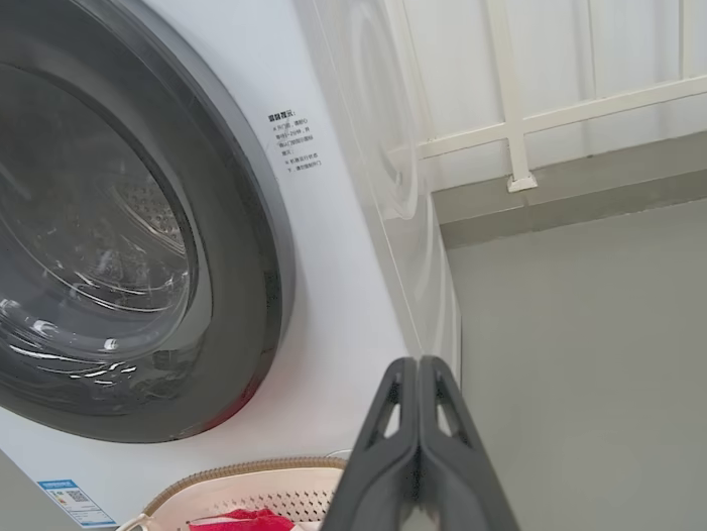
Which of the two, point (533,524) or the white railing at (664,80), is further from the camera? the white railing at (664,80)
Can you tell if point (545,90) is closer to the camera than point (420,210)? no
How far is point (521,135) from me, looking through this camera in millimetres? 1201 millimetres
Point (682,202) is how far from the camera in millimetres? 1100 millimetres
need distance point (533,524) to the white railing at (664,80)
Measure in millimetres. 1111 millimetres
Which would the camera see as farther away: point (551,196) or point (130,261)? point (551,196)
